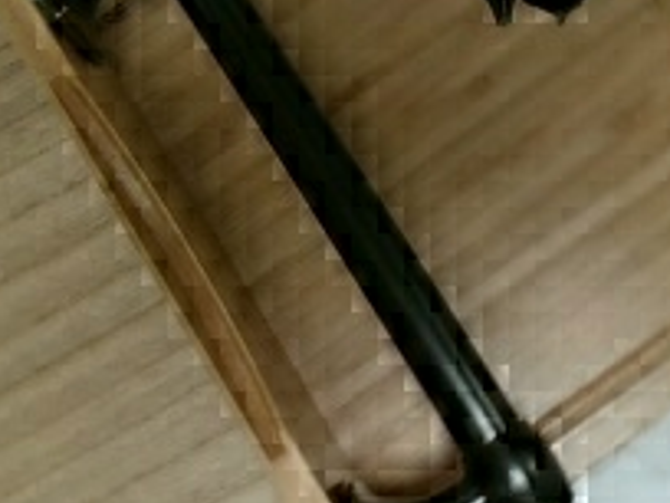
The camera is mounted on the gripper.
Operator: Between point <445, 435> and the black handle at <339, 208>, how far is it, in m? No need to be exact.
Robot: 0.10 m
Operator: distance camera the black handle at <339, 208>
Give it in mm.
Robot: 327 mm
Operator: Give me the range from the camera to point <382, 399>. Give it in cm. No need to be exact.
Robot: 38 cm
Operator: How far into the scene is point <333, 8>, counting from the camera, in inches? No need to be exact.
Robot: 16 in
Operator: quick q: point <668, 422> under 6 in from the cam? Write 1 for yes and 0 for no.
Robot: 0
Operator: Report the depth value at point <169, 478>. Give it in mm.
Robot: 377 mm
